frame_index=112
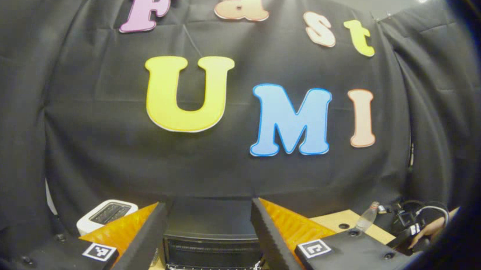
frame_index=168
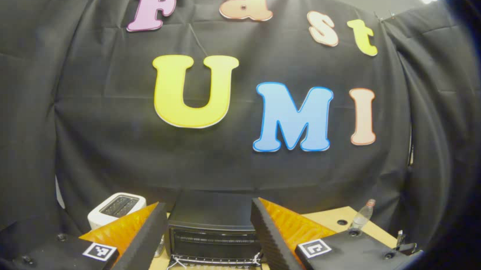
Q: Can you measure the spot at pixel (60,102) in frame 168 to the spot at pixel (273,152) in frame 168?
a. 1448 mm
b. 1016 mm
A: b
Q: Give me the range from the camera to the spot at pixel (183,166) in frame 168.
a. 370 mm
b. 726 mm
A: b
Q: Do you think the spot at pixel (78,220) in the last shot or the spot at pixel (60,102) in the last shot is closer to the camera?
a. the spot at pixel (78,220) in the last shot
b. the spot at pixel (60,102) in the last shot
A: b
